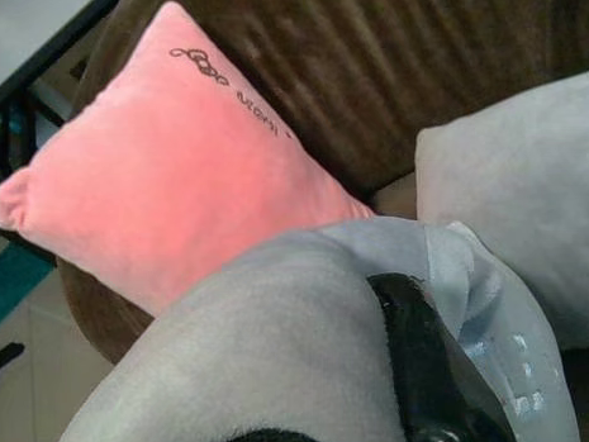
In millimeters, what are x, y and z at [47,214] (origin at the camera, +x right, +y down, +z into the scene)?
(-214, -5, 451)

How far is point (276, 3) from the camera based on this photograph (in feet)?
1.91

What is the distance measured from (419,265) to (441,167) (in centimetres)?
38.8

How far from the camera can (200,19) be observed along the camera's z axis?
59.1 centimetres

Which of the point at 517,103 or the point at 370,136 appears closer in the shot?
the point at 517,103

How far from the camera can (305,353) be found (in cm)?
5.9

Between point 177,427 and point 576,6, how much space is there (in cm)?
59.7

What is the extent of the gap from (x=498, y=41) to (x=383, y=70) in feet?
0.42

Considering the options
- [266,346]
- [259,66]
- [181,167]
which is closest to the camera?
[266,346]

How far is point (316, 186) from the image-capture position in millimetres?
556

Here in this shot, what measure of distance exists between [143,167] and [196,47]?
14.1 cm

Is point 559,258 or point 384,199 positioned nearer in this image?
point 559,258

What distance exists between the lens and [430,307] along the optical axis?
7.4cm

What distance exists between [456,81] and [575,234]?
280mm

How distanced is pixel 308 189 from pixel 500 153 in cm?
19.7

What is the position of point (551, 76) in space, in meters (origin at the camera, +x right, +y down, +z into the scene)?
(0.288, -0.162, 0.579)

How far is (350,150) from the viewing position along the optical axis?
65.7 cm

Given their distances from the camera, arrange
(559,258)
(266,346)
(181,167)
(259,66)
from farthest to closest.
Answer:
(259,66)
(181,167)
(559,258)
(266,346)

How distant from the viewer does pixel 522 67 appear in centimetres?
58.4

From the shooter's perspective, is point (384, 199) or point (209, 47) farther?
point (384, 199)

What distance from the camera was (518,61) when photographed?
0.58m

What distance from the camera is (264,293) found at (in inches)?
2.56

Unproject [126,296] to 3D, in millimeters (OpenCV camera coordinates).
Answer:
(-160, 72, 491)
